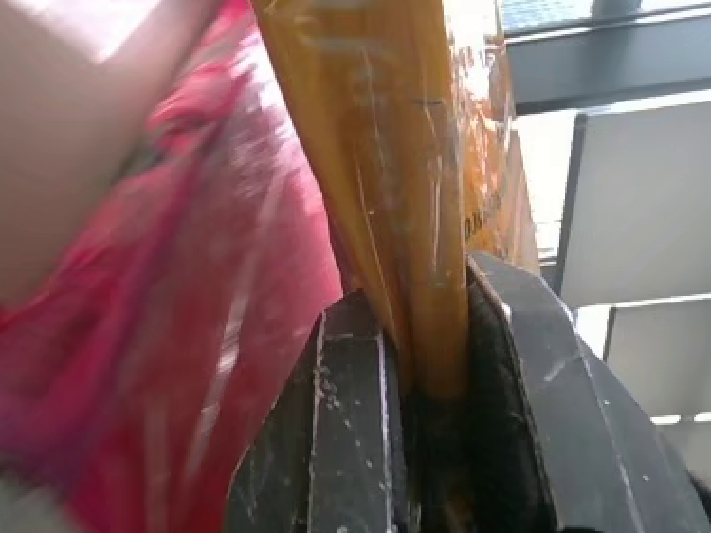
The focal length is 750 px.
Report the depth value at the spot at pixel column 346, row 150. Measure in m. No need to be exact. Answer: 0.07
What is the direct line distance between the spot at pixel column 346, row 150 and the spot at pixel column 328, row 372 in m? No need to be exact. Answer: 0.02
the camera and the spot at pixel column 408, row 112 more than 0.2 m apart? Answer: No.
